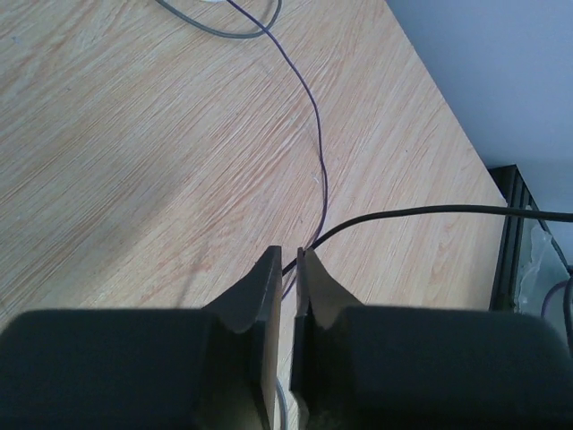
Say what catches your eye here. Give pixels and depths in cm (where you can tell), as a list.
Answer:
- thin purple strand [320,152]
- wires [430,210]
- worktop [134,178]: 18.0 cm

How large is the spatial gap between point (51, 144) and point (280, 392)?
0.186m

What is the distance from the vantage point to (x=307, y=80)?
0.271m

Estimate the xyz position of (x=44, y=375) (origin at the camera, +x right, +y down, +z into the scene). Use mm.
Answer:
(-22, 14, 31)

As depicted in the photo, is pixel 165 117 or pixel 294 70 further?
pixel 294 70

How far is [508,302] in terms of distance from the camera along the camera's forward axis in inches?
17.06

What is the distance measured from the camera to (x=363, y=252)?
28.6 centimetres

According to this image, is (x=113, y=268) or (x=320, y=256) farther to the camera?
(x=320, y=256)

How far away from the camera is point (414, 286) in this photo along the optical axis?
326 mm

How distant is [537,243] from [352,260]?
1.399 ft

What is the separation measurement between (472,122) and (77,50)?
506mm

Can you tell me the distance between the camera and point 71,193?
0.161 m

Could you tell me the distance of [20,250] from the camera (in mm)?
146

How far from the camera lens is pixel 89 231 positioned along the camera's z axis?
0.164m

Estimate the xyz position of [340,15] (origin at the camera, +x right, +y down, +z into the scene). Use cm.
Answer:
(4.8, -17.8, 31.0)

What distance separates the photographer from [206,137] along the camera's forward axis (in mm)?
209

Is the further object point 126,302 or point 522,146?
point 522,146

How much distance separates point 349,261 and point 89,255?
0.592 ft
